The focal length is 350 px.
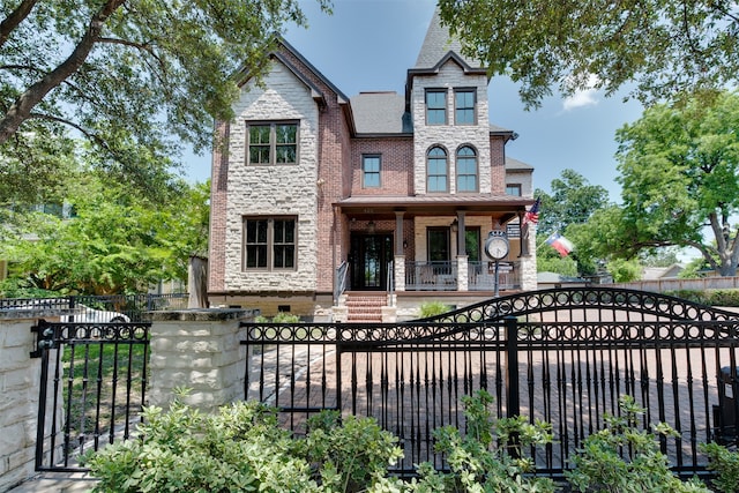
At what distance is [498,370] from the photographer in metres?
3.21

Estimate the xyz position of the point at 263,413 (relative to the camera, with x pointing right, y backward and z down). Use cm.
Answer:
(-89, -293, 141)

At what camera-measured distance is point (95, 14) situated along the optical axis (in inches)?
243

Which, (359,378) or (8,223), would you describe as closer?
(359,378)

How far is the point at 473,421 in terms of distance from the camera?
277 cm

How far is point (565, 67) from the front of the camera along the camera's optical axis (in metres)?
6.07

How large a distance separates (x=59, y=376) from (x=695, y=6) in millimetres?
9853

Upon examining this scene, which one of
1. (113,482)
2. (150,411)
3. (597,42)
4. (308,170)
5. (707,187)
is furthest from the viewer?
(707,187)

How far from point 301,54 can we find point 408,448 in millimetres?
13643

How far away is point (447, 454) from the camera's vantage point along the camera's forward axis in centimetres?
266

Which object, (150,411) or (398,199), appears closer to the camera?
(150,411)

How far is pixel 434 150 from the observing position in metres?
15.2

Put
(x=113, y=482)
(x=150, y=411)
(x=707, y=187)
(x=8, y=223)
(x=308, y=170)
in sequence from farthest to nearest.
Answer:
1. (x=707, y=187)
2. (x=8, y=223)
3. (x=308, y=170)
4. (x=150, y=411)
5. (x=113, y=482)

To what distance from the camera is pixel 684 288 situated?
22625 millimetres

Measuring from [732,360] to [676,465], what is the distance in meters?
1.07

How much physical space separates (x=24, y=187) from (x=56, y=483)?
961 centimetres

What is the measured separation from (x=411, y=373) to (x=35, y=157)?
1134 cm

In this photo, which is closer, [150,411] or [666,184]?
[150,411]

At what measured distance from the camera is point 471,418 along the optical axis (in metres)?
2.75

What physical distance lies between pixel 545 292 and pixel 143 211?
18195mm

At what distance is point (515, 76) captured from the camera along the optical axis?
6.05 m

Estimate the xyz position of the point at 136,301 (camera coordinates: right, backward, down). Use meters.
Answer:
(-10.27, -15.39, 2.45)

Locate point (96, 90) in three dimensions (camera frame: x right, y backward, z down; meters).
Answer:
(-6.41, -8.18, -3.66)
